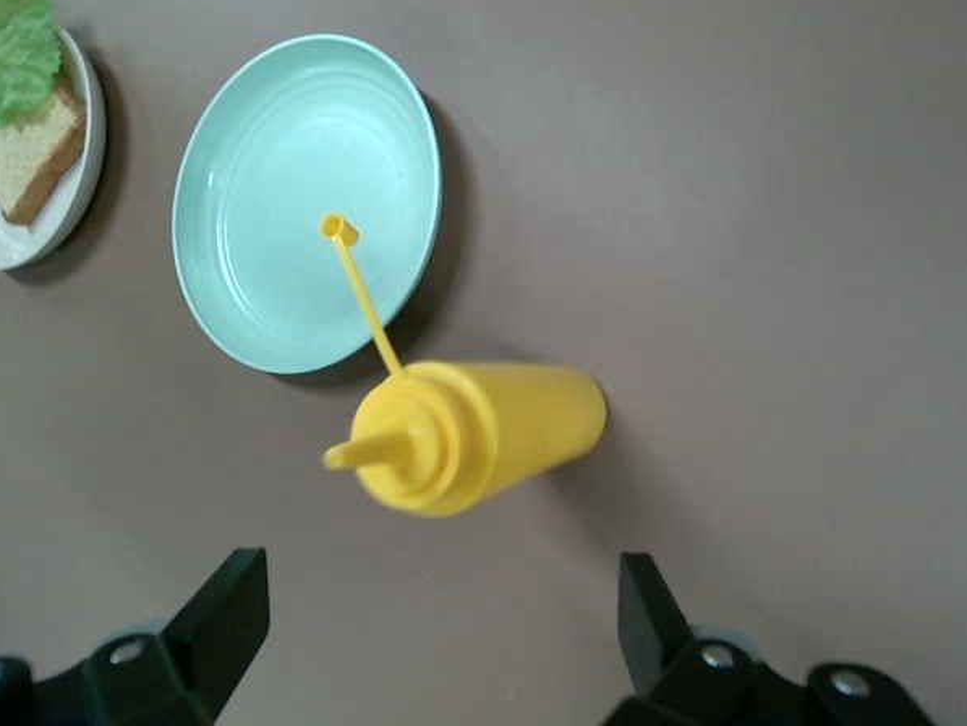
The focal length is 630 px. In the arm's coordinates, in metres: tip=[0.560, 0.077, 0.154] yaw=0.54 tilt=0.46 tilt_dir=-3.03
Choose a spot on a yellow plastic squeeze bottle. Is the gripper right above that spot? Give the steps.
Yellow plastic squeeze bottle: pixel (447, 433)
Going straight down, the gripper lands at: (597, 481)
Gap right in the picture ≈ -0.011 m
Gap up in the picture ≈ 0.034 m
Picture right, in the arm's axes = (cos(yaw), sin(yaw)) = (cos(0.54), sin(0.54)) = (0.858, 0.514)
Picture up, in the arm's axes = (-sin(yaw), cos(yaw)) = (-0.514, 0.858)
Move = gap right * picture right + gap up * picture up = -0.011 * (0.858, 0.514) + 0.034 * (-0.514, 0.858) = (-0.027, 0.024) m
Target = tip + move = (0.560, 0.077) + (-0.027, 0.024) = (0.533, 0.101) m
Length of the move = sqrt((-0.027)^2 + 0.024^2) = 0.036 m
Lined up (within 0.02 m)? 0.036 >= 0.02, so no
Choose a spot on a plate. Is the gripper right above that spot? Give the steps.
Plate: pixel (318, 130)
Going straight down, the gripper lands at: (597, 481)
Gap right in the picture ≈ -0.169 m
Gap up in the picture ≈ 0.206 m
Picture right, in the arm's axes = (cos(yaw), sin(yaw)) = (cos(0.54), sin(0.54)) = (0.858, 0.514)
Picture up, in the arm's axes = (-sin(yaw), cos(yaw)) = (-0.514, 0.858)
Move = gap right * picture right + gap up * picture up = -0.169 * (0.858, 0.514) + 0.206 * (-0.514, 0.858) = (-0.251, 0.090) m
Target = tip + move = (0.560, 0.077) + (-0.251, 0.090) = (0.309, 0.167) m
Length of the move = sqrt((-0.251)^2 + 0.090^2) = 0.267 m
Lined up (within 0.02 m)? 0.267 >= 0.02, so no
